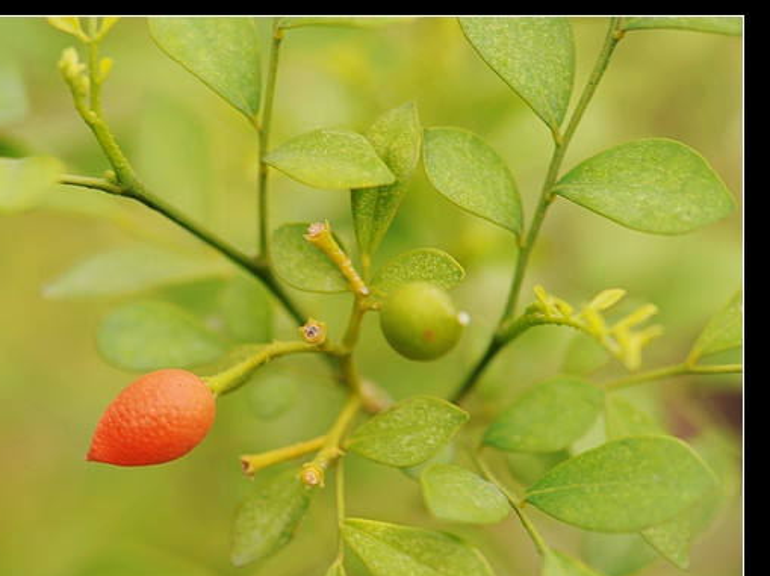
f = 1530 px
(1) How much is the width of the orange-red fruit @ column 155, row 419 (cm)?
Solution: 0.9 centimetres
(2) I need the width of the oval leaf @ column 624, row 484. (Unit: cm)
Solution: 1.0 centimetres
(3) Along its longest axis, how long is the oval leaf @ column 624, row 484 (cm)?
Solution: 2.0 centimetres
